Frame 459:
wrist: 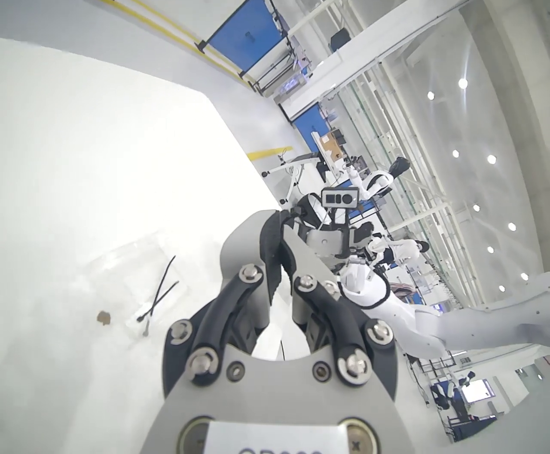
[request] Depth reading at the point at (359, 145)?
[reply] roughly 17 feet
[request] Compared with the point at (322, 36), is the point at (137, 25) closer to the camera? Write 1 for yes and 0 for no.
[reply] 1
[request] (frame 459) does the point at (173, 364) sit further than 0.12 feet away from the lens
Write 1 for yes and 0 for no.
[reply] 1
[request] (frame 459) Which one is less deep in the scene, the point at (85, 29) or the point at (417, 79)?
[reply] the point at (85, 29)
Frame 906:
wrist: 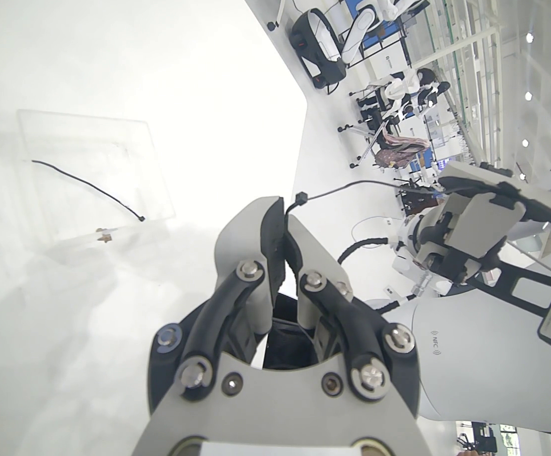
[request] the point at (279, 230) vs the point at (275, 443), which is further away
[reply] the point at (279, 230)
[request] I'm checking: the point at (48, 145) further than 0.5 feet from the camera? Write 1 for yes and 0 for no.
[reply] 1
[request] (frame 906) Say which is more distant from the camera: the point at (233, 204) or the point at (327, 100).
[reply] the point at (327, 100)
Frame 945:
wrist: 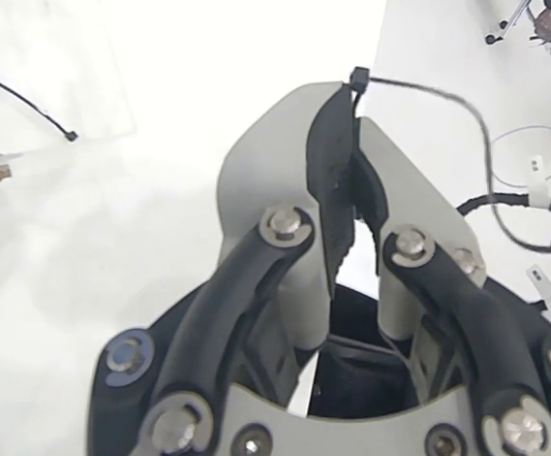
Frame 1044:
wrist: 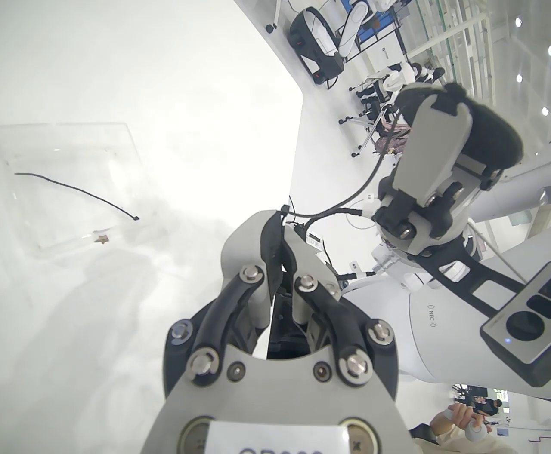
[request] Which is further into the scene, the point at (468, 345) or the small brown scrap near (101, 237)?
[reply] the point at (468, 345)
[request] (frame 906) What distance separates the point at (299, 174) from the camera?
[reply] roughly 6 feet
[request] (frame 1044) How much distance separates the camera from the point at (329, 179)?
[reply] roughly 7 feet
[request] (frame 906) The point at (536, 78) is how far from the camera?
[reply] roughly 11 feet
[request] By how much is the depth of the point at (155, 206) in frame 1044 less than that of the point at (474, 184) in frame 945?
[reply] 7 feet
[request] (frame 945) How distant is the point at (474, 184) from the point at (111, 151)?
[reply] roughly 8 feet
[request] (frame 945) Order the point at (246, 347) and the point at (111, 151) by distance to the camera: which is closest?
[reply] the point at (246, 347)
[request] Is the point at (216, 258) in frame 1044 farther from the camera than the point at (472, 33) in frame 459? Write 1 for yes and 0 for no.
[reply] 0
